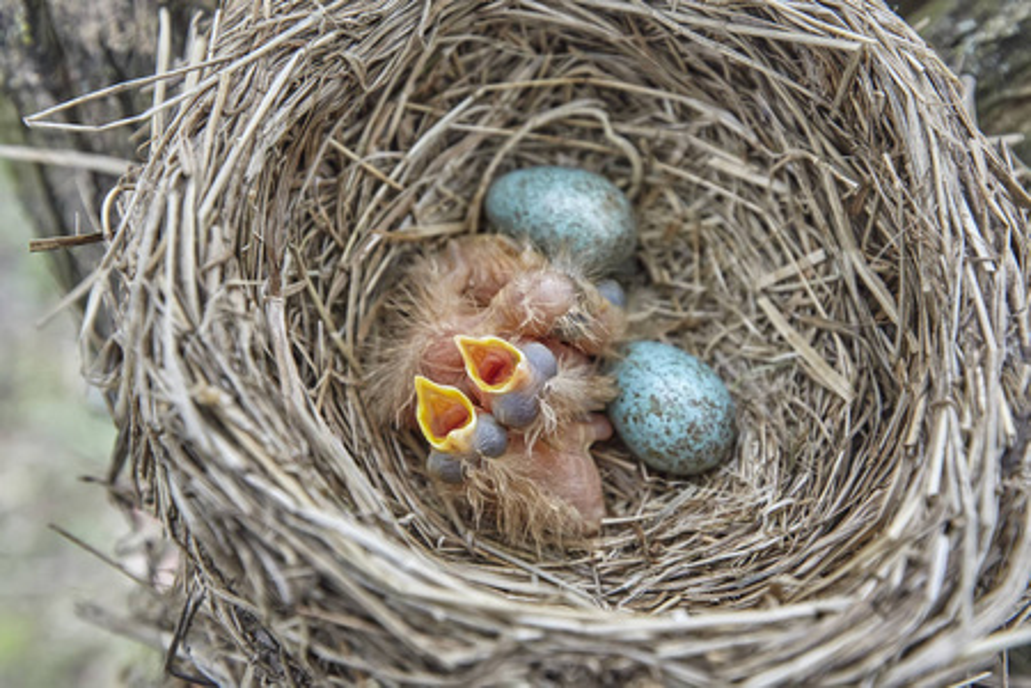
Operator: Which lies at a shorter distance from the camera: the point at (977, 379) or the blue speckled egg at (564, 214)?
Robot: Pretty sure it's the point at (977, 379).
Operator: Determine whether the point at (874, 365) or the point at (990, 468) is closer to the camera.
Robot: the point at (990, 468)
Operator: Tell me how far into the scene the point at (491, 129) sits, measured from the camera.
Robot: I'd estimate 20.7 centimetres.
